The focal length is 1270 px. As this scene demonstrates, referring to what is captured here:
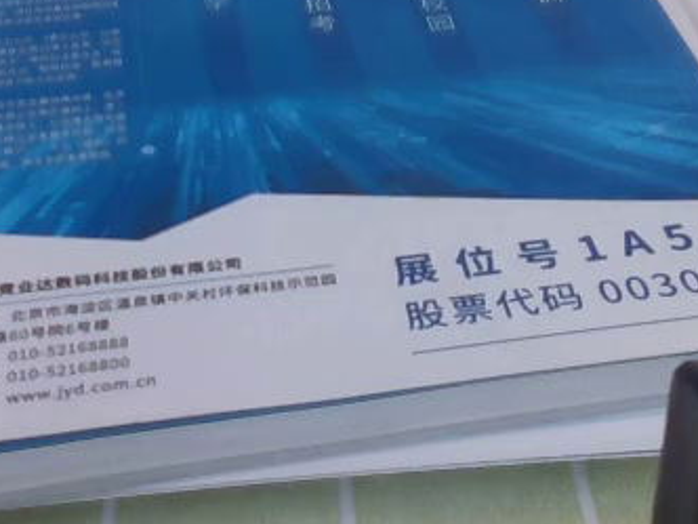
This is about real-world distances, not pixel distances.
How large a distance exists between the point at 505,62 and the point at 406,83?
2.5cm

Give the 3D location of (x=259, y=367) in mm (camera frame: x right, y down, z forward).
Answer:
(-17, 20, 239)

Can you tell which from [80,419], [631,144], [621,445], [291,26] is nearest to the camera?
[80,419]

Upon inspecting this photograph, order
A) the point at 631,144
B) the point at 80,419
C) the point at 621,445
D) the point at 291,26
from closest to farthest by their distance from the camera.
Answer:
the point at 80,419 → the point at 621,445 → the point at 631,144 → the point at 291,26

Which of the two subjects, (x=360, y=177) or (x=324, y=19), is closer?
(x=360, y=177)

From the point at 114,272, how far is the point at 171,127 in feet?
0.15

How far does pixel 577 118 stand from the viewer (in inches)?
11.32

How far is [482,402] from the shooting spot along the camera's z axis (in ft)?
0.80

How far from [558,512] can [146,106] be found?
0.413 ft

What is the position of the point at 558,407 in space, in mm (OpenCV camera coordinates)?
(40, 28, 249)

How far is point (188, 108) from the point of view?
0.29 meters

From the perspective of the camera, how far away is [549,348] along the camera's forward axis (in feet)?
0.80

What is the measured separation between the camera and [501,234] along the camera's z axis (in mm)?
262

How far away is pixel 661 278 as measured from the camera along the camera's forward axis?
0.25 meters

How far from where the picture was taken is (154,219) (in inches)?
10.36

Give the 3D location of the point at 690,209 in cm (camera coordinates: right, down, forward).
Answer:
(7.0, -1.1, 26.7)

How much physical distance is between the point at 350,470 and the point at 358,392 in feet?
0.07

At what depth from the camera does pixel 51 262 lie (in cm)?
25.5

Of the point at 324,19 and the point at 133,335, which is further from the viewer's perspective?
the point at 324,19

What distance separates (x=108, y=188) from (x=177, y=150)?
18 millimetres

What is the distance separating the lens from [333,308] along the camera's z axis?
0.813 feet

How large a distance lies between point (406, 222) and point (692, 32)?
116 mm
